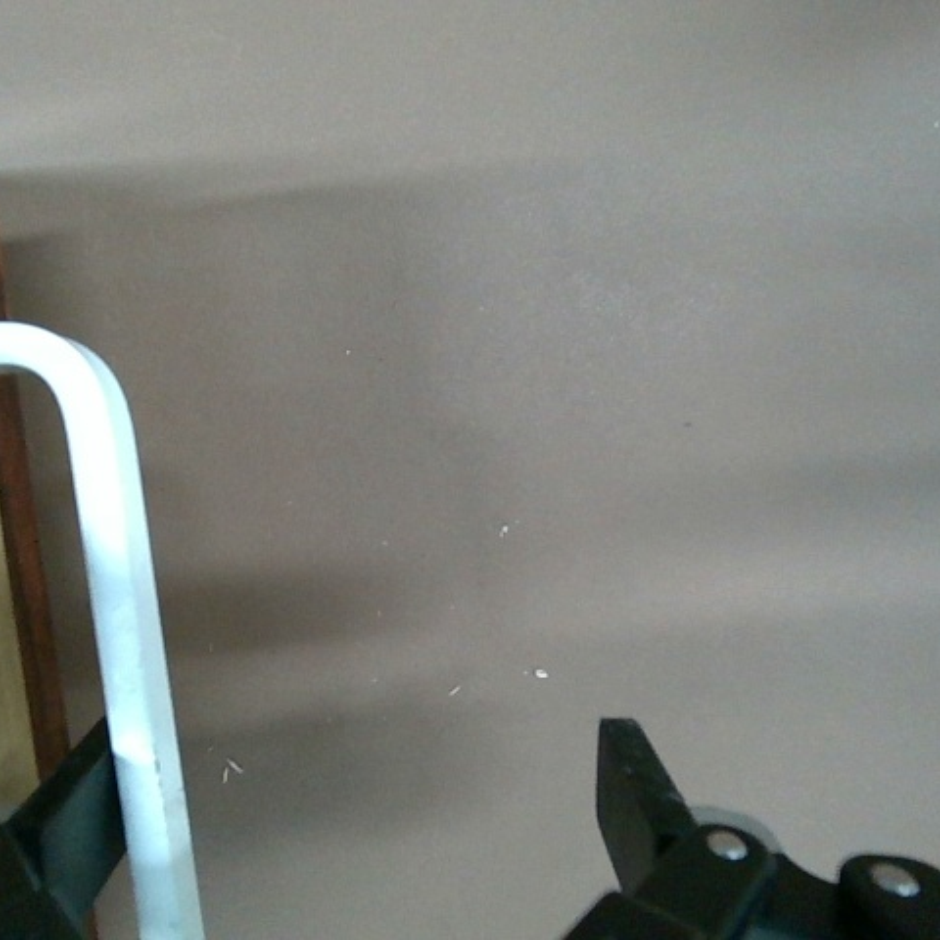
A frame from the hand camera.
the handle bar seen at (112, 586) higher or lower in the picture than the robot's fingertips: higher
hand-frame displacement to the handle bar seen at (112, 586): 40 millimeters to the left, then 48 millimeters up, then 37 millimeters back
